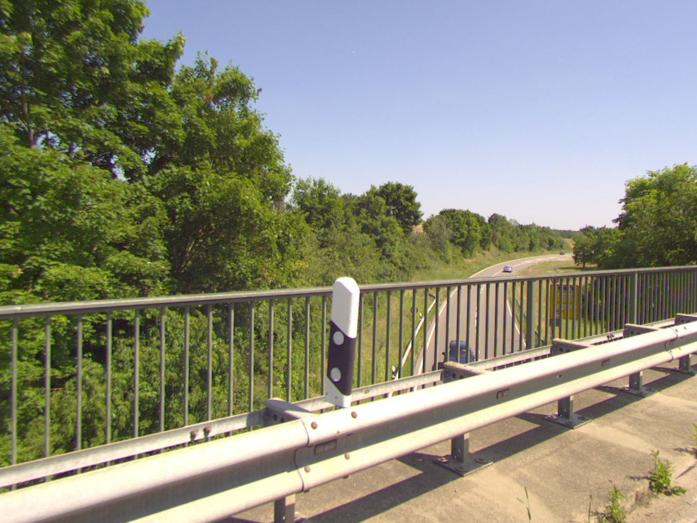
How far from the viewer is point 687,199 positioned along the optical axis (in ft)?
95.4

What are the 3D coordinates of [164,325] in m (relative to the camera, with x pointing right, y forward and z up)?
(-4.46, 13.35, -1.48)

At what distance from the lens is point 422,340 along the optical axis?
139 feet

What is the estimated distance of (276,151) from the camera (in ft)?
62.3

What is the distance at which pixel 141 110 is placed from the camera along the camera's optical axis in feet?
49.1

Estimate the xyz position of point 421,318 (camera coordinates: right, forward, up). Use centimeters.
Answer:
(639, 4780, -475)

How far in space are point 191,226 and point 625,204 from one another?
88.1 ft

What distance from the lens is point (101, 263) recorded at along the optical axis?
12.3 m

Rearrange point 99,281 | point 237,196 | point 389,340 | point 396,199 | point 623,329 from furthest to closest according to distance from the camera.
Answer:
point 396,199 > point 389,340 > point 237,196 > point 99,281 > point 623,329

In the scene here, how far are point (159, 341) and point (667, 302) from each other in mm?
13326

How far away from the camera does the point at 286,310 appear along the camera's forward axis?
23426mm

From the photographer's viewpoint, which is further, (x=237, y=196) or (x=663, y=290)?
(x=237, y=196)

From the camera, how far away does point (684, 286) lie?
328 inches

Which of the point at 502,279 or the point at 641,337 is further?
the point at 641,337

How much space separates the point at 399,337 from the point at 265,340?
20167 mm

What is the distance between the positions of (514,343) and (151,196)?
112 feet

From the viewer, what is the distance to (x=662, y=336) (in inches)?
313

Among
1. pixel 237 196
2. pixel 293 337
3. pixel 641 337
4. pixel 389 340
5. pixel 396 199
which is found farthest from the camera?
pixel 396 199

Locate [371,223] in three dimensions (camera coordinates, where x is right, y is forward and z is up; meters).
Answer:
(2.45, 59.31, 4.02)

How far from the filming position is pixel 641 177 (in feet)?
109

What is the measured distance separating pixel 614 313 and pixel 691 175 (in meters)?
28.0

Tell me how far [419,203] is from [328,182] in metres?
35.0

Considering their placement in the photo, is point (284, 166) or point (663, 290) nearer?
point (663, 290)
